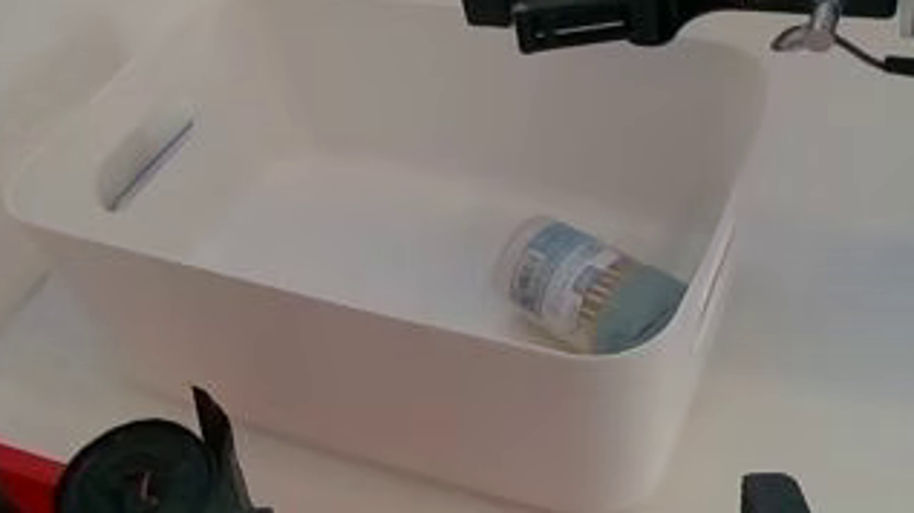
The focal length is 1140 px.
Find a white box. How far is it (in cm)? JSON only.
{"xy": [281, 208], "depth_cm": 63.9}
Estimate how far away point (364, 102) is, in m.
0.615
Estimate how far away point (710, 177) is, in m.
0.551
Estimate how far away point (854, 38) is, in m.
0.709
